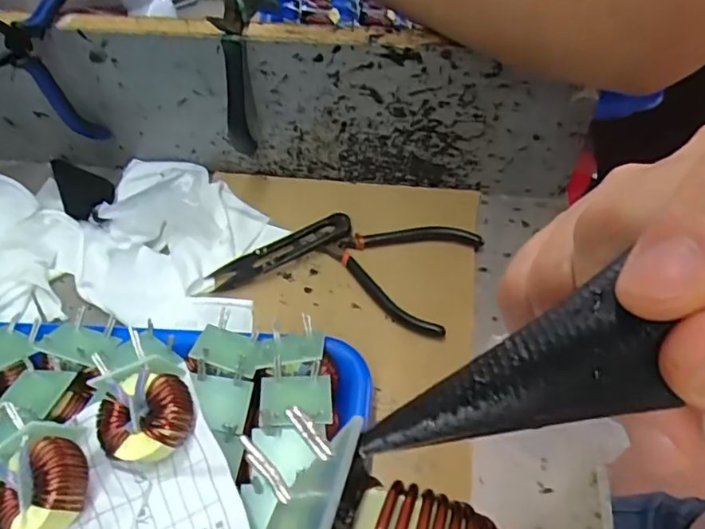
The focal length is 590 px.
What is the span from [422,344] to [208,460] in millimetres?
152

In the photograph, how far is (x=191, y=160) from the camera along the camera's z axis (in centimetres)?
46.1

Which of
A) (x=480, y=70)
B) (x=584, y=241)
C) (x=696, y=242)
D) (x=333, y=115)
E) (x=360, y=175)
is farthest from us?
(x=360, y=175)

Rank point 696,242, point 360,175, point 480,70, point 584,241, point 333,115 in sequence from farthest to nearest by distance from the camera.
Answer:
point 360,175, point 333,115, point 480,70, point 584,241, point 696,242

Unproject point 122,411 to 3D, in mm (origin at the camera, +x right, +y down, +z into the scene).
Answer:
(-103, 66, 265)

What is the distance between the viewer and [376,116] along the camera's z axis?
406mm

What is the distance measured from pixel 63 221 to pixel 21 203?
0.101 feet

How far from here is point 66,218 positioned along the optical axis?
429mm

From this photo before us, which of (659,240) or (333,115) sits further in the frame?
(333,115)

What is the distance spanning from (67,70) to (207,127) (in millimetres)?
98

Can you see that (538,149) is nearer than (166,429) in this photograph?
No

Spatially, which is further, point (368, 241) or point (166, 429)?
point (368, 241)

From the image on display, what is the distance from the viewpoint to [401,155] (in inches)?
17.00

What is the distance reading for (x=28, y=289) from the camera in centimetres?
37.9

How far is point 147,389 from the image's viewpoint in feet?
0.88

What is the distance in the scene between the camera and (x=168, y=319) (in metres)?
0.39

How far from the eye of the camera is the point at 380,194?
457 millimetres

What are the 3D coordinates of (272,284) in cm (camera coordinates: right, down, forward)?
(-5.4, 1.3, 39.7)

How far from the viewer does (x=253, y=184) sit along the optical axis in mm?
460

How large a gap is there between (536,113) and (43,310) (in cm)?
34.5

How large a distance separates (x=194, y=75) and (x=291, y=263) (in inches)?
5.59

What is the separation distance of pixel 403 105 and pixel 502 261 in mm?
126

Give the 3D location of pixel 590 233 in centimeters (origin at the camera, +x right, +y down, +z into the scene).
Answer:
(4.6, -0.6, 11.4)
